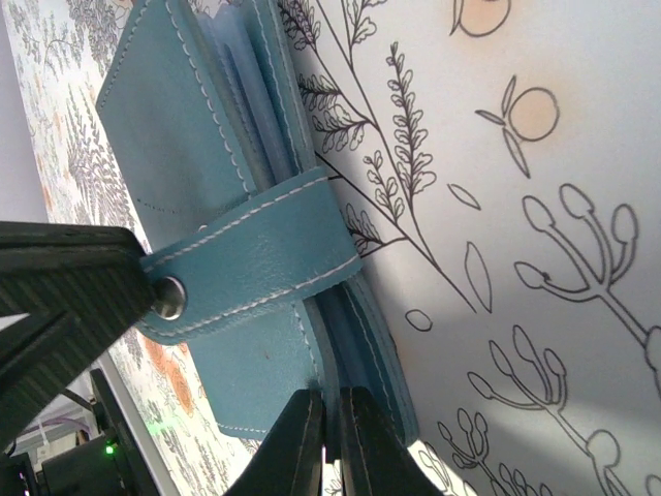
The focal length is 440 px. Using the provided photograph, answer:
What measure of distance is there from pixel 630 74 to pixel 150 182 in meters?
0.108

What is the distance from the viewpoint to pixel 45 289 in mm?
83

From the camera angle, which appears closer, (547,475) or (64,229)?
(547,475)

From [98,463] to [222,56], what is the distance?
400 millimetres

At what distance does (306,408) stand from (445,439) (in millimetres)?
29

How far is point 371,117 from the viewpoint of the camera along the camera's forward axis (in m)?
0.082

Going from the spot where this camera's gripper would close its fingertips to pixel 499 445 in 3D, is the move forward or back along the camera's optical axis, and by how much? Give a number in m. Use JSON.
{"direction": "back", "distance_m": 0.019}

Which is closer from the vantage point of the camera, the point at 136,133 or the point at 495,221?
the point at 495,221

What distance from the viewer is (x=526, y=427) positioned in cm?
7.1

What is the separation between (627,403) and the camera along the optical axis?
2.28 inches

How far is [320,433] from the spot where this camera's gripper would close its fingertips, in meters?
0.015

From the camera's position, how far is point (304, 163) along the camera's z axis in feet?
0.292

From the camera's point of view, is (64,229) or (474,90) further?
(64,229)

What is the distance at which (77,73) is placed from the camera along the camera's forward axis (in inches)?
9.71

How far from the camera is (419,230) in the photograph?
0.079m

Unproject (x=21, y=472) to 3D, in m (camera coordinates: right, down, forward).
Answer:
(-0.247, 0.179, 0.348)

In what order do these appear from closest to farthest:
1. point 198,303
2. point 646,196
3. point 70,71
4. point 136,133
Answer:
point 646,196 < point 198,303 < point 136,133 < point 70,71

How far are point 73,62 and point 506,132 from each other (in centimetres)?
26.8

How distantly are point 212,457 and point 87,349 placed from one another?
15.0 cm

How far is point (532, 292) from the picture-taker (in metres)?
0.065

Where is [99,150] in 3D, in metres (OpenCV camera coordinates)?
(-0.131, -0.055, 0.250)

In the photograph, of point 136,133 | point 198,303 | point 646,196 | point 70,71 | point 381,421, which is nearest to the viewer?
point 646,196

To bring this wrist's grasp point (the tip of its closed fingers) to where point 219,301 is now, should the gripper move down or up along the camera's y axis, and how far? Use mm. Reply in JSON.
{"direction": "up", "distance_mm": 24}

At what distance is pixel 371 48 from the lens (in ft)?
0.255

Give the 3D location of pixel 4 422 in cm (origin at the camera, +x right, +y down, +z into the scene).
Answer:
(-6.7, 3.6, 9.0)

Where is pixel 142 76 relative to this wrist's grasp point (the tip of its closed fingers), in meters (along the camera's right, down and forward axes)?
(-0.046, -0.075, 0.008)

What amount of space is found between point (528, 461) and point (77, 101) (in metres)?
0.291
